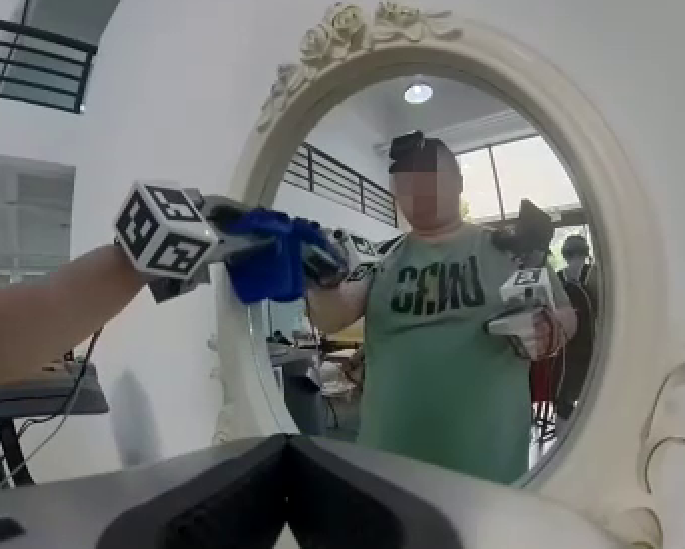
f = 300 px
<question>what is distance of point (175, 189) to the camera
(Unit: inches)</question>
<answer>11.2</answer>
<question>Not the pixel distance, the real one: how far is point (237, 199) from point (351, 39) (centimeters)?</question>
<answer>26.2</answer>
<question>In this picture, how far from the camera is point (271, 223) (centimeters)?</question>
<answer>37.7</answer>
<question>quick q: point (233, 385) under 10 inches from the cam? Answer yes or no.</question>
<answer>no</answer>
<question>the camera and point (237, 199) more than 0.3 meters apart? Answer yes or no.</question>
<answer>yes</answer>
